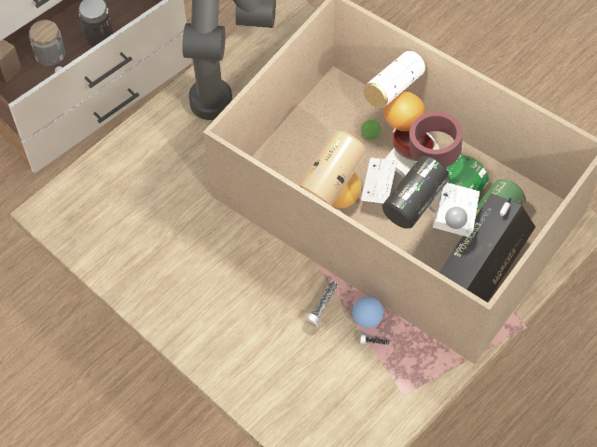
Give the 3D distance separating the surface at x=295, y=113 and the bolt near x=320, y=306.
=> approximately 0.45 m
Determine whether the ball near x=456, y=217 is located at a distance greater than 1 m from the camera. True or false?
=> true
Measure the straight-line distance from the surface at x=462, y=5 to the surface at x=287, y=192.
=> approximately 1.64 m
Of the surface at x=564, y=300 and the card near x=379, y=180, which lies nearer to the camera?
=> the card near x=379, y=180
Roughly how far is the card near x=379, y=180 from the ball near x=456, y=217 in the actual scene?
=> approximately 0.24 m
Could you figure out which of the bolt near x=320, y=306 and the surface at x=462, y=5 is farther away?
=> the surface at x=462, y=5
How far back from the lens is the surface at x=362, y=162?
=> approximately 2.49 m
